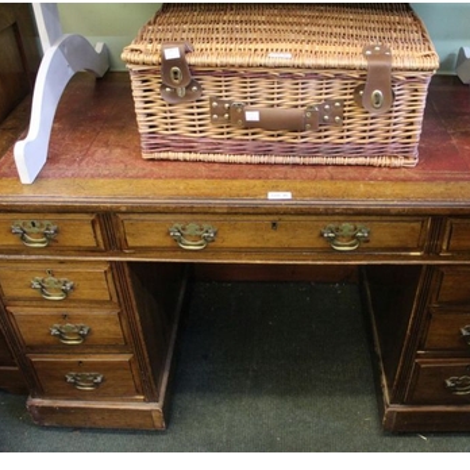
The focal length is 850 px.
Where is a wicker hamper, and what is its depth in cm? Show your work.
Position in the image: (281, 83)
Opposite edges: (133, 83), (427, 83)
Span in pixels = 427 − 133 = 294 px
Actual span ≈ 56.2 cm
Distance from the camera = focal length × actual span / span in pixels = 850 × 56.2 / 294 = 162.5 cm
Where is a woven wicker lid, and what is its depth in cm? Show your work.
Position in the image: (286, 35)
Opposite edges: (138, 35), (427, 35)
Span in pixels = 427 − 138 = 289 px
Actual span ≈ 55.8 cm
Distance from the camera = focal length × actual span / span in pixels = 850 × 55.8 / 289 = 164.1 cm
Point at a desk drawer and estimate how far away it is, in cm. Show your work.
Position in the image: (272, 234)
Opposite edges: (123, 231), (426, 237)
Span in pixels = √((426 − 123)² + (237 − 231)²) = 303 px
Actual span ≈ 59.0 cm
Distance from the camera = focal length × actual span / span in pixels = 850 × 59.0 / 303 = 165.5 cm
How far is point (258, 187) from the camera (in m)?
1.640
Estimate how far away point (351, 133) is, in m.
1.648
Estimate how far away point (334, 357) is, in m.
2.285
